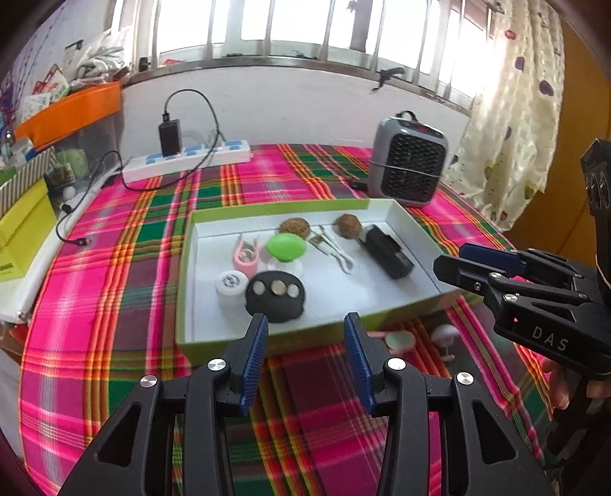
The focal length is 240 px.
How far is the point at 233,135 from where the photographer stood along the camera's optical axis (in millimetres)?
500

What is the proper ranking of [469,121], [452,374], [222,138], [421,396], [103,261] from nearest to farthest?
[421,396] < [452,374] < [103,261] < [222,138] < [469,121]

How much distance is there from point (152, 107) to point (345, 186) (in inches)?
19.61

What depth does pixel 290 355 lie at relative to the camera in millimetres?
160

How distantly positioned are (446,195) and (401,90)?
1.102 ft

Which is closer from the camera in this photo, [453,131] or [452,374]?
[452,374]

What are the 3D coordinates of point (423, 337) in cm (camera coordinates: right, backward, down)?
(10.4, -18.0, 6.8)

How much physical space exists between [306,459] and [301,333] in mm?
85

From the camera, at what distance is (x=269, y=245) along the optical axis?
195mm

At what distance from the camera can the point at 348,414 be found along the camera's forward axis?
131 mm

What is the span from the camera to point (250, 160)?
0.409m

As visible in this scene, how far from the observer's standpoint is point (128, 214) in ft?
0.849

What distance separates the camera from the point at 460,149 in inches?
24.67

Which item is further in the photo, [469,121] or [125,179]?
[469,121]

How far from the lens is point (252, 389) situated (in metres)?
0.078

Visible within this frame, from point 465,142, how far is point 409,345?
2.650ft

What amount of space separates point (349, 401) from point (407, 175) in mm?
295

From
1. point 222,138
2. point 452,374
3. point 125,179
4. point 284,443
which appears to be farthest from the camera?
point 222,138

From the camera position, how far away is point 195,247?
0.708 feet

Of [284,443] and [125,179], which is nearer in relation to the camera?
[284,443]

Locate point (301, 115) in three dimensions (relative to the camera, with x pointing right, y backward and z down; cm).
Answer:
(-0.9, -50.3, -35.7)

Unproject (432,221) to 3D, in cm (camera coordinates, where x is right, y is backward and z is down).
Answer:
(19.5, -31.9, -5.8)

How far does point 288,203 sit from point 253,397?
7.78 inches
